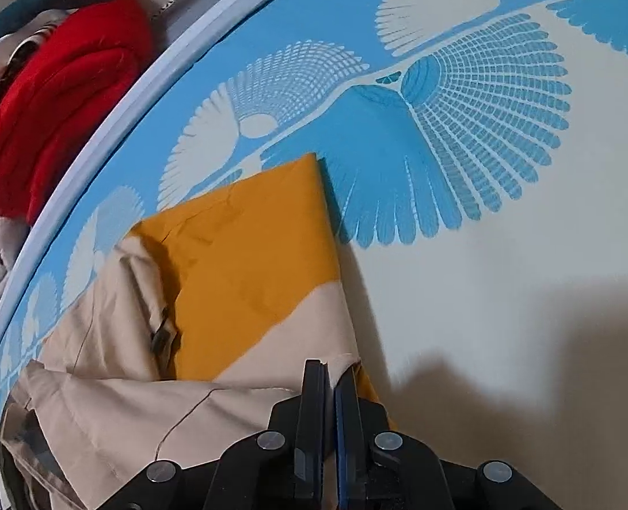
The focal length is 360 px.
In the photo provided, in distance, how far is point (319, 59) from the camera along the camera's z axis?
12.49 inches

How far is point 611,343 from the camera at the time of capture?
12.5 cm

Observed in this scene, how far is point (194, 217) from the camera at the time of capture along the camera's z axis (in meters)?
0.294

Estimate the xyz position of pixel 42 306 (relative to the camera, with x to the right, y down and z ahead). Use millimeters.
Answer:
(-547, 92, 555)

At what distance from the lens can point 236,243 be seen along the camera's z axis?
254 millimetres

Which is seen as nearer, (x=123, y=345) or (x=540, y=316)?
(x=540, y=316)

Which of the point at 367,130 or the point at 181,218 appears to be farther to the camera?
the point at 181,218

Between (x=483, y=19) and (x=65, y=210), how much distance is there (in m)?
0.758

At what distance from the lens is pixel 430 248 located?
7.75 inches

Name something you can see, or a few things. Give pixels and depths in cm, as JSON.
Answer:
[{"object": "red knitted blanket", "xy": [59, 106], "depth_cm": 55.7}]

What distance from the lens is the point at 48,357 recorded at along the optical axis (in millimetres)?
313

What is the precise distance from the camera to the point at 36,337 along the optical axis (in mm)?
532

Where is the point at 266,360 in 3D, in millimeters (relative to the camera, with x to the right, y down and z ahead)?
(-28, 61, 201)

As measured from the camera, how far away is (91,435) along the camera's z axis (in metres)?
0.201

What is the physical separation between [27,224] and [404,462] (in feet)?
3.662

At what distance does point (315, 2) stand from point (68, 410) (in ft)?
1.714

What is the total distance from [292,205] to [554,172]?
0.552ft

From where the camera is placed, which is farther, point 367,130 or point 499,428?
point 367,130
